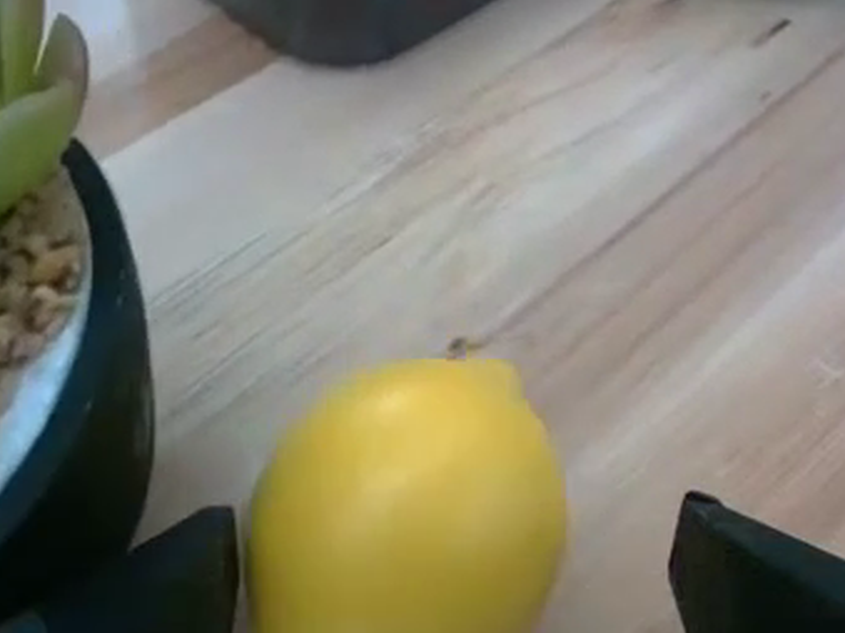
(1) sideways move needed to align with the yellow lemon? I need it in cm. Format: JSON Count right as positive.
Solution: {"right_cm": -0.6}
